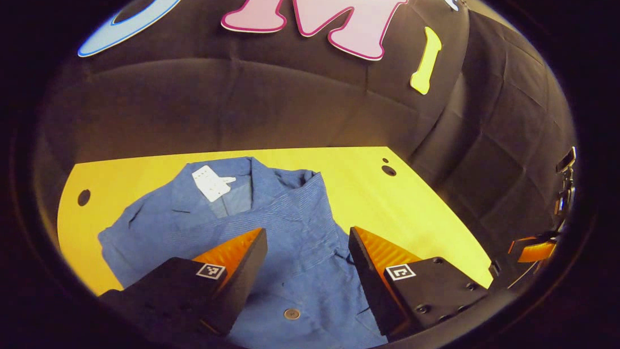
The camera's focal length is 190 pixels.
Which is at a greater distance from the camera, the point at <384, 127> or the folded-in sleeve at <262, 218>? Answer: point at <384, 127>
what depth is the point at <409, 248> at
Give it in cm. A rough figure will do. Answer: 30
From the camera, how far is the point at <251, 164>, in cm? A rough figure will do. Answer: 38
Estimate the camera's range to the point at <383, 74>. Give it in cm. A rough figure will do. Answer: 37
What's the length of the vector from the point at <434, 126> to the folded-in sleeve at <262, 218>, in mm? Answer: 784
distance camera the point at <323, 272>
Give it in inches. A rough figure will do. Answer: 9
